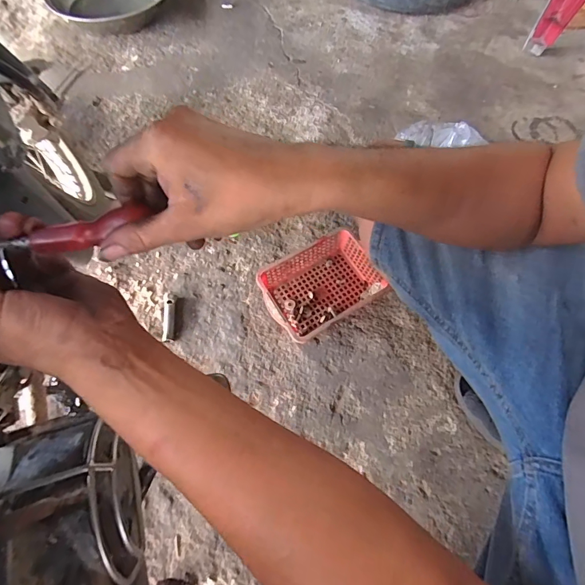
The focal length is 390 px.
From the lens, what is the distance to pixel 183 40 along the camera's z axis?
1.066 m

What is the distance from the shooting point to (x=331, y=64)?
3.459 ft

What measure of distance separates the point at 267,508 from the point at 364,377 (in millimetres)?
507

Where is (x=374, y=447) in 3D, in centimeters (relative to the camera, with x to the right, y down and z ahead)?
(13.9, 25.6, 70.4)

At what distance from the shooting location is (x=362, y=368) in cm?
75.4

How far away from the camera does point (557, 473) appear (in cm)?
37.0

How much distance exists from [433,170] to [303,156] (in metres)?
0.117

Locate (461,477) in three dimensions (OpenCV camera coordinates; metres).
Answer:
(0.276, 0.297, 0.688)

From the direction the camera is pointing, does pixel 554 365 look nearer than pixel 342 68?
Yes

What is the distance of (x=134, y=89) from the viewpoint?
0.999 m

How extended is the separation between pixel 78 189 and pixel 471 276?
2.411 feet

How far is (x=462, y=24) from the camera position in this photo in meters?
1.114

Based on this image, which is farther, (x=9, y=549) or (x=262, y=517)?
(x=9, y=549)

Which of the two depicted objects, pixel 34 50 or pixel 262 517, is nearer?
pixel 262 517

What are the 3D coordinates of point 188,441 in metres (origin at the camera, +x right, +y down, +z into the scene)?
(-0.068, 0.095, 0.270)

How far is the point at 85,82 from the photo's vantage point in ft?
3.326

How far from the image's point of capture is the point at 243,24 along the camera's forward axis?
3.585 ft

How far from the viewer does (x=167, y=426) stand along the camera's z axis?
0.272 metres

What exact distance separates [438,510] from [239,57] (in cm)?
116.9

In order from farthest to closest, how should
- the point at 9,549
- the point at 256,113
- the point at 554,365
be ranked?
1. the point at 256,113
2. the point at 554,365
3. the point at 9,549

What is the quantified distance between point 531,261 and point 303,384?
0.463m

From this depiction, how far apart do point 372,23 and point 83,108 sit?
0.887 m

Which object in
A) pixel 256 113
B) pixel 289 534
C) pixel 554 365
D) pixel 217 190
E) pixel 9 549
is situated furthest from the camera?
pixel 256 113
